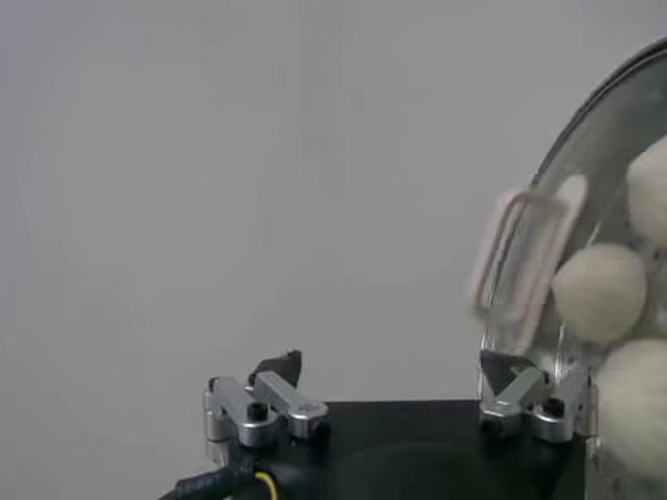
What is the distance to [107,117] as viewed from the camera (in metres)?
0.582

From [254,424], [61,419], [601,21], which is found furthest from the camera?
[61,419]

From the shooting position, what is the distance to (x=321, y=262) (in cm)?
57.6

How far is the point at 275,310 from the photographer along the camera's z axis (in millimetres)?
579

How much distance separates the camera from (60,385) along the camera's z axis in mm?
594

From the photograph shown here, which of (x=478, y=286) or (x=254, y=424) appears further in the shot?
(x=478, y=286)

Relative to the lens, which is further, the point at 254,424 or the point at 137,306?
the point at 137,306

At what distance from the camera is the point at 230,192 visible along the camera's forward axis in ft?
1.902

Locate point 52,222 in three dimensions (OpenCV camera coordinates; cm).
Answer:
(-35.5, -3.5, 59.1)

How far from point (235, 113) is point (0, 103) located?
0.961 feet

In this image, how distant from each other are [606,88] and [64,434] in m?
0.706

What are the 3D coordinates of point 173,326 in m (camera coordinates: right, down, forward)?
(-0.204, 0.098, 0.587)

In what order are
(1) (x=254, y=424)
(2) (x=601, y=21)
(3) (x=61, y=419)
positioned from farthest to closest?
(3) (x=61, y=419), (2) (x=601, y=21), (1) (x=254, y=424)

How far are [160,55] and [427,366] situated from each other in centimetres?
51.8

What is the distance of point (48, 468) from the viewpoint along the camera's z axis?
59.4cm

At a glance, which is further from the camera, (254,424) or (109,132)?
(109,132)

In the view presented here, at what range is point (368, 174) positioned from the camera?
1.879 feet

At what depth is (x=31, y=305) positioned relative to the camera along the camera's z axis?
596mm

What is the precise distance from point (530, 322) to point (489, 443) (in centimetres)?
26.8

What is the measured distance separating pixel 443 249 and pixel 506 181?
0.391ft

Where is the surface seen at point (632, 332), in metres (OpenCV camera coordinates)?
(0.216, 0.059, 0.304)

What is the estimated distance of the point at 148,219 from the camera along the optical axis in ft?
1.921

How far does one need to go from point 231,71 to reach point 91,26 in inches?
7.09
